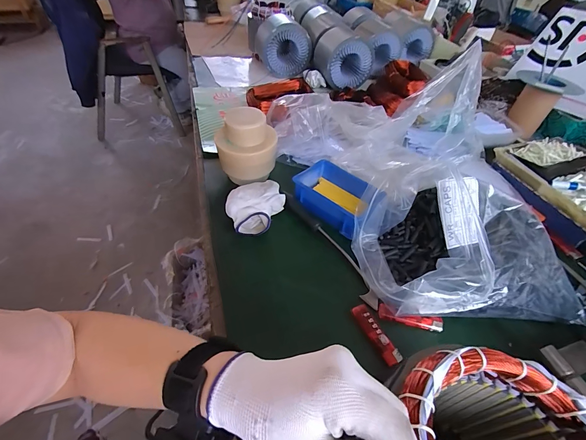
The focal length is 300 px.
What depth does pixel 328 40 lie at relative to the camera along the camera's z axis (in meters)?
1.001

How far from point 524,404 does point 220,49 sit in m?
1.397

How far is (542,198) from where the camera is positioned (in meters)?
0.582

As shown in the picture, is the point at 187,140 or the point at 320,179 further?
the point at 187,140

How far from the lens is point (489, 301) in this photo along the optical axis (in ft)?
1.306

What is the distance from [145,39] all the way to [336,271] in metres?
1.977

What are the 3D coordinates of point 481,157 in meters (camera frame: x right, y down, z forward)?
(0.434, -0.144, 0.695)

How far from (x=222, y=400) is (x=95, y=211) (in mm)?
1791

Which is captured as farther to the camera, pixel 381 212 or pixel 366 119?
pixel 366 119

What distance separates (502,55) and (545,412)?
5.031 ft

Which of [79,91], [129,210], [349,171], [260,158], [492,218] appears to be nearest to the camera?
[492,218]

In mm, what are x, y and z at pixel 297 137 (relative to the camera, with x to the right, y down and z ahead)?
(10, -176, 645)

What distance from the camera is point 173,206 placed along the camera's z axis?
1.723 m

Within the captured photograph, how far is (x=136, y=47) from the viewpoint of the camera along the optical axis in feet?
6.001

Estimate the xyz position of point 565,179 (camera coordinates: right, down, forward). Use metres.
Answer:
(0.545, -0.080, 0.604)

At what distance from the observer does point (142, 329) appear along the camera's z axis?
27.8 cm

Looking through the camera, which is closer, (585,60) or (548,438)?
(548,438)

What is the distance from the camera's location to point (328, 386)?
0.167 meters

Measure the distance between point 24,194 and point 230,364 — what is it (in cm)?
200.4

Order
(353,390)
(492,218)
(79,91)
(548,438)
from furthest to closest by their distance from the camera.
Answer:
1. (79,91)
2. (492,218)
3. (548,438)
4. (353,390)

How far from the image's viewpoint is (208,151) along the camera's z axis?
26.67 inches

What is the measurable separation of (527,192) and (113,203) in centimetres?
183.4

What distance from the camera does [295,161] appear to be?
2.207 feet
